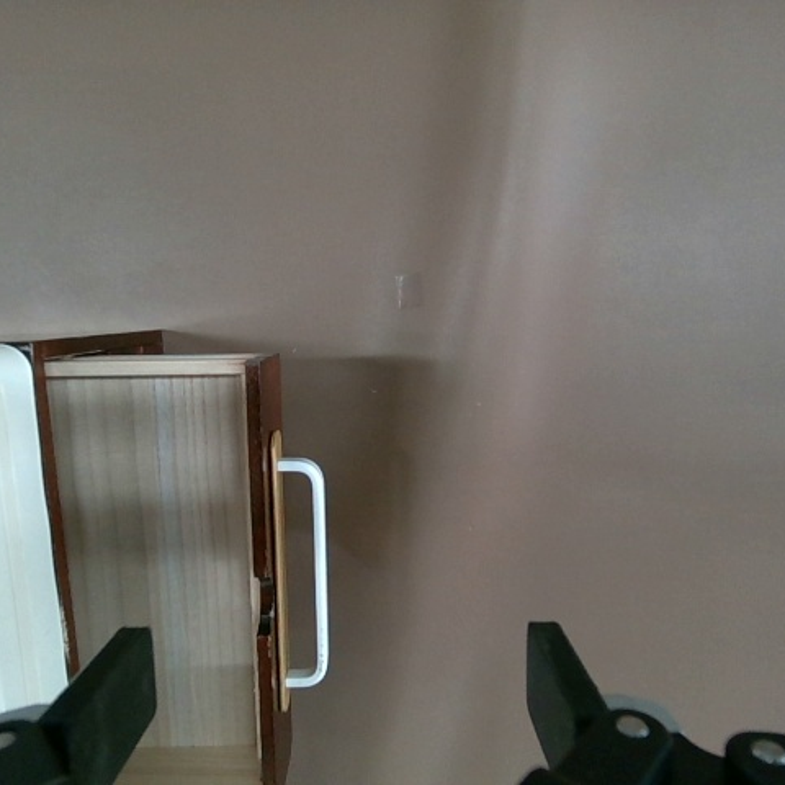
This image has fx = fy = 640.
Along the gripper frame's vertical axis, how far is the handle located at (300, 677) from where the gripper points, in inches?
Down by 7.9 in
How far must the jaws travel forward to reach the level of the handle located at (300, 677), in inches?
10.8 in
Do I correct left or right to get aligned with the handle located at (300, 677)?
Left
